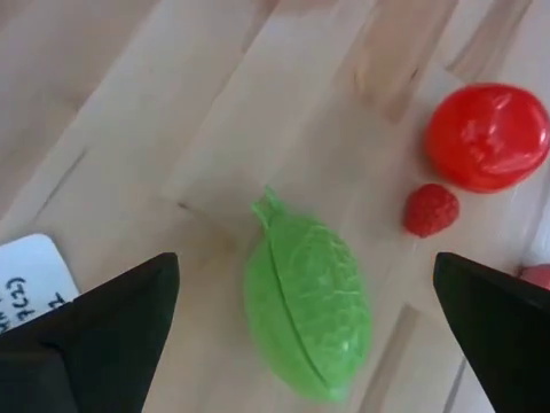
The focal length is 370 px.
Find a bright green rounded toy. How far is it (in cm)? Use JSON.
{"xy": [308, 314], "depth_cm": 12.7}
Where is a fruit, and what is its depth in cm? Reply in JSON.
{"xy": [488, 130], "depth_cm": 16.8}
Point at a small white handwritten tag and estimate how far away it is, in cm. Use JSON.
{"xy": [17, 280], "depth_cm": 14.5}
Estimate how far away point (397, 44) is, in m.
0.203
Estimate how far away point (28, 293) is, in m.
0.145
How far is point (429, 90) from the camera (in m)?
0.205
